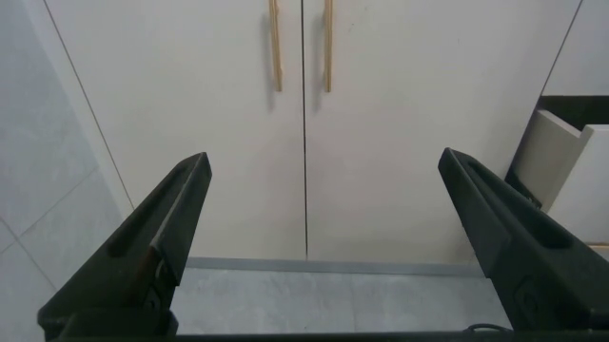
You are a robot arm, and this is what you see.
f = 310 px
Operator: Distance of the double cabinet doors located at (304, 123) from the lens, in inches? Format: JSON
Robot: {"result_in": 23.2}
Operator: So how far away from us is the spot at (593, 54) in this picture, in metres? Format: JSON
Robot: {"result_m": 0.496}
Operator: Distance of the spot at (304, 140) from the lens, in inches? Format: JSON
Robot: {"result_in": 23.9}
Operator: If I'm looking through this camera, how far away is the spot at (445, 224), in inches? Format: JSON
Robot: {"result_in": 28.2}
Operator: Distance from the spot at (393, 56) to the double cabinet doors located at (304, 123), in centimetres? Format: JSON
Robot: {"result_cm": 19.2}
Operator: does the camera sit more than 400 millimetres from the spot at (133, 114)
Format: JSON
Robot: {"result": true}
